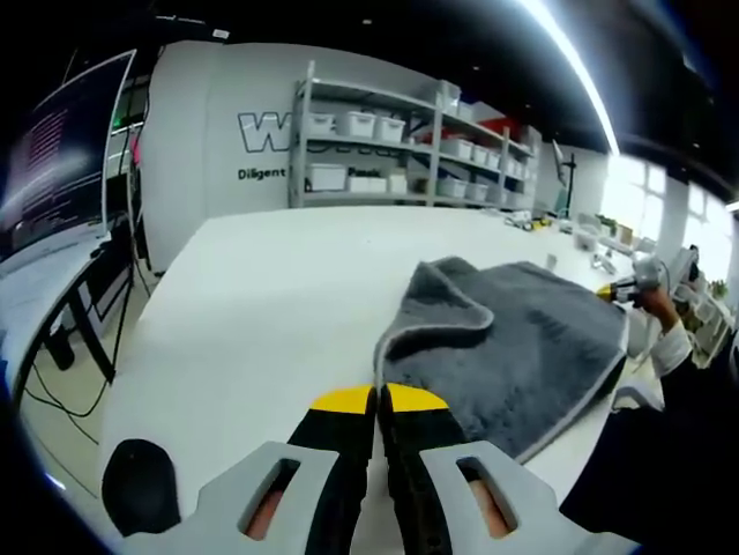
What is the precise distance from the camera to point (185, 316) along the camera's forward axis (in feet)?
0.845

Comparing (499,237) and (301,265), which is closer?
(301,265)

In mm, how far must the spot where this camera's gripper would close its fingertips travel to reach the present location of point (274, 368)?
131

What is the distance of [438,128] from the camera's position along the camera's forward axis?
2.401 m

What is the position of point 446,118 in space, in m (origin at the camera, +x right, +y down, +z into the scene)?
(0.934, -2.039, 2.603)

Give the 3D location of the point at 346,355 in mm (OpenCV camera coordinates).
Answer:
(-27, 80, 238)

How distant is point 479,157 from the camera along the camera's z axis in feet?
9.718

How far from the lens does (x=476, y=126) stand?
2702 millimetres

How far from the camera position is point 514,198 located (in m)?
3.837

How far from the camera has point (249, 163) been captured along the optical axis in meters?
2.183

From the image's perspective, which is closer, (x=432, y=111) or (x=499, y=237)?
(x=499, y=237)

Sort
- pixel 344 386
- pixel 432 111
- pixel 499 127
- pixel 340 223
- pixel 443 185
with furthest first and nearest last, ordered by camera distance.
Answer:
pixel 499 127 → pixel 443 185 → pixel 432 111 → pixel 340 223 → pixel 344 386

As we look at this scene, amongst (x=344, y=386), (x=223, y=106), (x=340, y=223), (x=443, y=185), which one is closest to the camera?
(x=344, y=386)

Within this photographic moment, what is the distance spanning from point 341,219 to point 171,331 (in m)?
0.690

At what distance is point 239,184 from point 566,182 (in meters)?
3.255

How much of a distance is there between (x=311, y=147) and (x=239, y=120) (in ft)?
2.976

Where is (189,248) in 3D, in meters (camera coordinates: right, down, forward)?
(-0.483, -0.074, 0.508)

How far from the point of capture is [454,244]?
65.6cm

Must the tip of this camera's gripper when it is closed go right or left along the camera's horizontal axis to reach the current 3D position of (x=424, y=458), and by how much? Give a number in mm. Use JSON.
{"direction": "right", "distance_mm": 18}

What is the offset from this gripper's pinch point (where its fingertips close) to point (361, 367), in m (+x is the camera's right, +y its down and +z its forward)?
(-0.009, 0.036, 0.099)

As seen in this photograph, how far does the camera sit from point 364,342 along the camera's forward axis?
257mm

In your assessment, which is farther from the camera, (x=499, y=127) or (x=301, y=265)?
(x=499, y=127)

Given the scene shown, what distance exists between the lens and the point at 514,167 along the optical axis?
3.479m

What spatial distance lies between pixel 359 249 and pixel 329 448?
19.83 inches

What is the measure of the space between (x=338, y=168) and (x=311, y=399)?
249.5 cm

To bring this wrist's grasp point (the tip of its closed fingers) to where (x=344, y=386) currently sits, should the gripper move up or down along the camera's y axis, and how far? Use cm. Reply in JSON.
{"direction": "down", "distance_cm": 4.6}

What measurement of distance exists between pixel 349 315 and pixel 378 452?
7.31 inches
